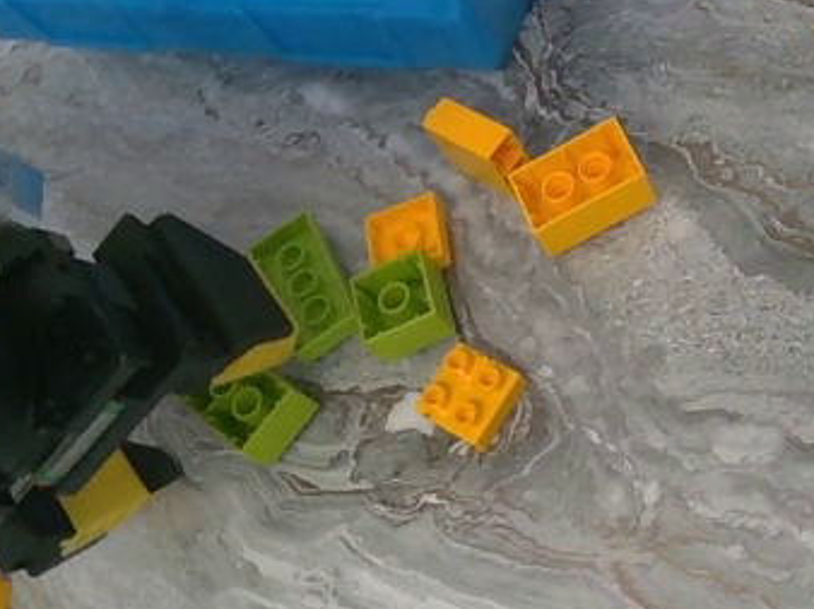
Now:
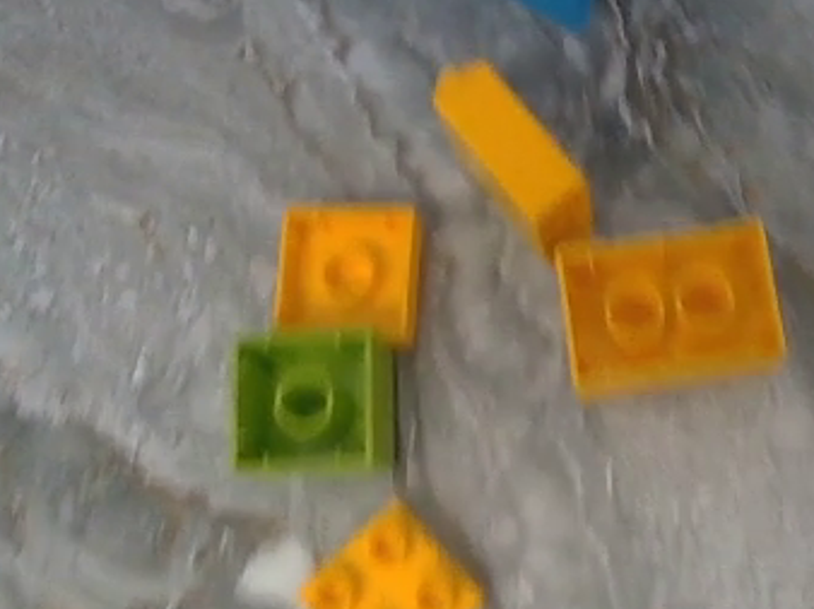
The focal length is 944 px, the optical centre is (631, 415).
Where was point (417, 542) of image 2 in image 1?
[475, 356]
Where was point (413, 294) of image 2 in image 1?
[443, 236]
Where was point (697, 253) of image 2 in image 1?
[583, 146]
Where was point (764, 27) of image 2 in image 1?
[607, 38]
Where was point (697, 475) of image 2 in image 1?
[630, 275]
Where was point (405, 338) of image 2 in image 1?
[445, 259]
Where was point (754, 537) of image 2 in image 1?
[674, 295]
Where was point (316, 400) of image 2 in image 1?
[400, 297]
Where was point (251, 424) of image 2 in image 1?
[369, 322]
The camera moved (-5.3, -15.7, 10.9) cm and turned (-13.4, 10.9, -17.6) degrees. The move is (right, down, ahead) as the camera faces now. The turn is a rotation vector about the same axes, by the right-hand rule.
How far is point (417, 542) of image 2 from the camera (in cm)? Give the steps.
Same point in image 1: (475, 356)
Lens distortion: small
Without the rotation = (475, 356) rotated by (13.4, -10.9, 17.6) degrees = (336, 41)
Parallax in y = 41 - 542 = -501 px
Pixels from centre = 41 - 415 = -374 px
Depth = (focal length × move down - pixels from centre × move ahead) / parallax = (944 × (-15.7) - (-374) × 10.9) / (-501) = (-14820.8 - (-4076.6)) / (-501) = -10744.2 / (-501) = 21.4 cm
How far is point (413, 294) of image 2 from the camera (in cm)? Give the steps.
Same point in image 1: (443, 236)
Lens distortion: small
Without the rotation = (443, 236) rotated by (13.4, -10.9, 17.6) degrees = (334, -110)
Parallax in y = -110 - 294 = -404 px
Pixels from centre = -110 - 415 = -525 px
Depth = (focal length × move down - pixels from centre × move ahead) / parallax = (944 × (-15.7) - (-525) × 10.9) / (-404) = (-14820.8 - (-5722.5)) / (-404) = -9098.3 / (-404) = 22.5 cm
